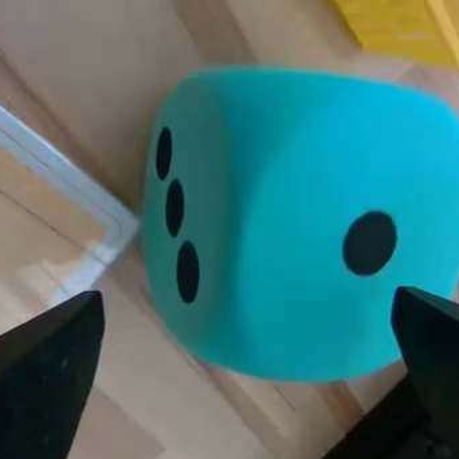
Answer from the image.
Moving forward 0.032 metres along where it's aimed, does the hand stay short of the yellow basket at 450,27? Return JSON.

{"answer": true}

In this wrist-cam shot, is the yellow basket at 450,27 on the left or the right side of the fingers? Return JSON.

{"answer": "right"}

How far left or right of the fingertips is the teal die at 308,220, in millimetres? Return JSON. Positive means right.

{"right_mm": 10}

